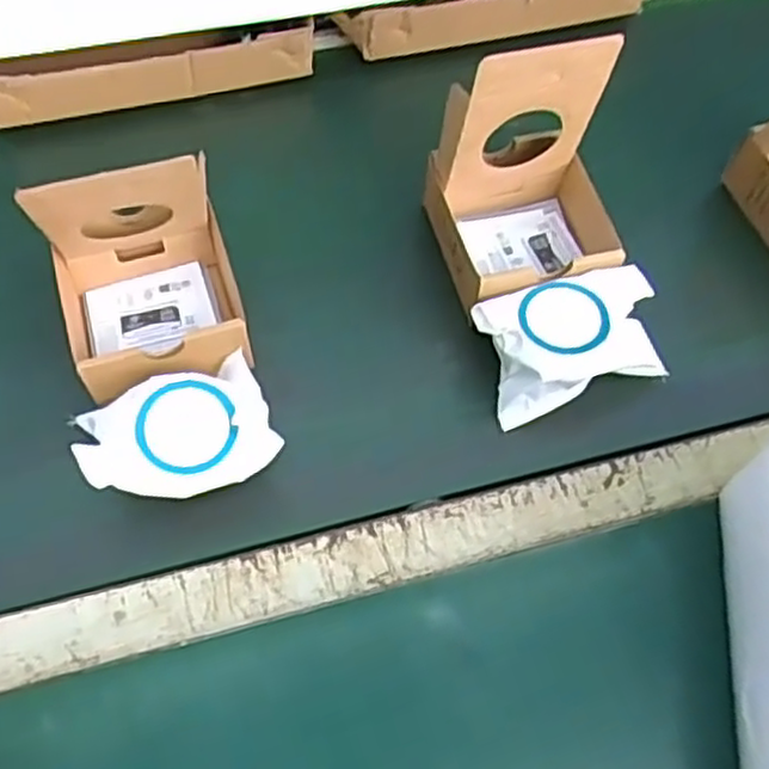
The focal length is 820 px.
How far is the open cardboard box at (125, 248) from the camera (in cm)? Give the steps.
Endpoints: (58, 181), (114, 400)
Physical size ~ 12.9 cm
Size in pixels = sqrt((114 - 58)**2 + (400 - 181)**2) = 226 px
Distance = focal length * physical size / size in pixels = 820 * 12.9 / 226 = 46.8 cm
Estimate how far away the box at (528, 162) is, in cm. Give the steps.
Endpoints: (621, 34), (467, 315)
Physical size ~ 19.8 cm
Size in pixels = sqrt((621 - 467)**2 + (315 - 34)**2) = 320 px
Distance = focal length * physical size / size in pixels = 820 * 19.8 / 320 = 50.7 cm
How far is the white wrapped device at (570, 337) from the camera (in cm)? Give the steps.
Endpoints: (478, 331), (647, 279)
Physical size ~ 11.0 cm
Size in pixels = sqrt((647 - 478)**2 + (331 - 279)**2) = 177 px
Distance = focal length * physical size / size in pixels = 820 * 11.0 / 177 = 51.0 cm
